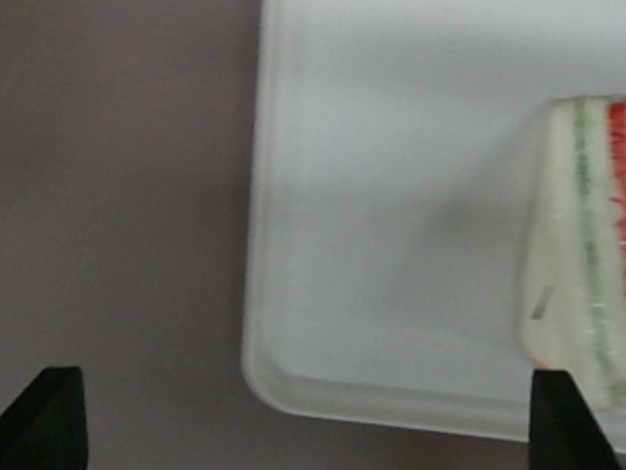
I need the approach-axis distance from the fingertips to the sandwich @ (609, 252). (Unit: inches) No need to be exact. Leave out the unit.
7

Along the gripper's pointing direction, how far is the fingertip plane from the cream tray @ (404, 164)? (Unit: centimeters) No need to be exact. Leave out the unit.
24

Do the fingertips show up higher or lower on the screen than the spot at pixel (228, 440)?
higher

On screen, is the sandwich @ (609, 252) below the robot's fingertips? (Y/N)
N

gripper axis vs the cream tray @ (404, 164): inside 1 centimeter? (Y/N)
N

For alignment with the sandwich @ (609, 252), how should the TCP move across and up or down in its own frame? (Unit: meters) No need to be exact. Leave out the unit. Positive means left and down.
(-0.12, 0.03)

